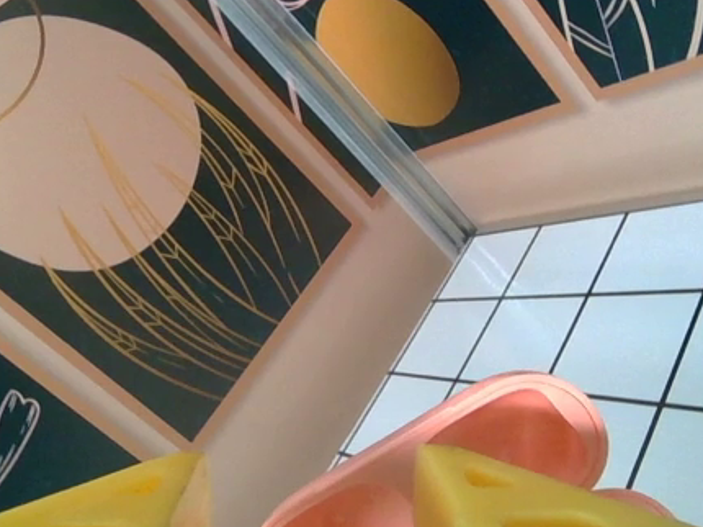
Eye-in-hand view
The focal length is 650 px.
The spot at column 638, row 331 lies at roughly 51.1 cm from the camera.
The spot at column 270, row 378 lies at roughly 70.1 cm from the camera.
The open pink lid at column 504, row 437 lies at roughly 10.5 cm from the camera.
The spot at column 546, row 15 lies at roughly 54.4 cm from the camera.
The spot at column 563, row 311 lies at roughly 58.6 cm from the camera.
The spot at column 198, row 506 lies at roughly 8.6 cm from the camera.
